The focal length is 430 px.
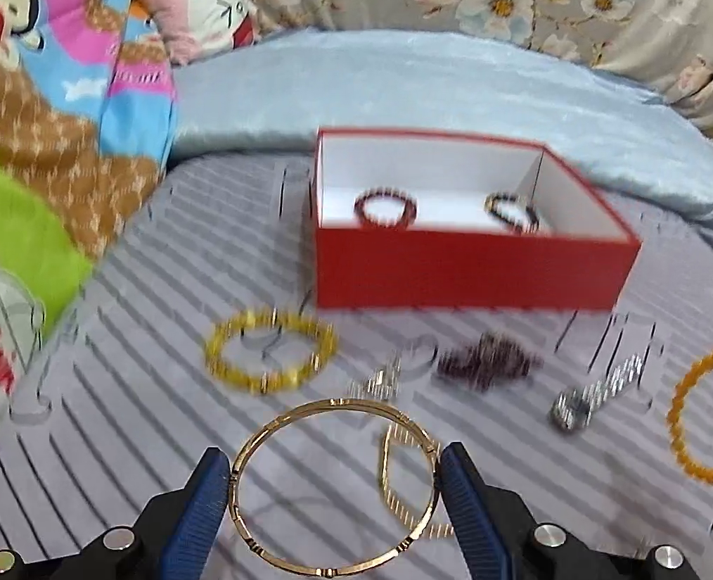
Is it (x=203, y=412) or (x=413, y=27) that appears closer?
(x=203, y=412)

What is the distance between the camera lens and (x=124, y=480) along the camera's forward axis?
0.179 meters

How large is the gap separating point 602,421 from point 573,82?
3.324 feet

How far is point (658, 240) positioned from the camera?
1.296 ft

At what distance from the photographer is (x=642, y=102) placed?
3.205 ft

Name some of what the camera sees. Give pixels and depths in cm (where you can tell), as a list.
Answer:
- yellow bead bracelet (269, 351)
- red box (471, 279): 26.9 cm
- silver band (598, 391)
- thin gold bangle (288, 427)
- dark red bead bracelet (387, 206)

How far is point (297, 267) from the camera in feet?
1.040

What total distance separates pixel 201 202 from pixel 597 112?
766mm

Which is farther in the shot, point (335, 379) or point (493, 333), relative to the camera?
point (493, 333)

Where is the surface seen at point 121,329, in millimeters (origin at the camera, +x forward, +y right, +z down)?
(256, -156, 23)

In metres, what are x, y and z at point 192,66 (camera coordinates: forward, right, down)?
(0.773, -0.330, -0.477)

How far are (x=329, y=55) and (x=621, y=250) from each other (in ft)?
2.593

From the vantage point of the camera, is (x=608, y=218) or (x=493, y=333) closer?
(x=493, y=333)

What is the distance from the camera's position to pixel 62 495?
0.165 m

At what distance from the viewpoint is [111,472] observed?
0.593ft

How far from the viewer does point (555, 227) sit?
38.6 cm

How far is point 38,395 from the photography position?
20.9cm

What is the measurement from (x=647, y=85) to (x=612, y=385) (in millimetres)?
1254
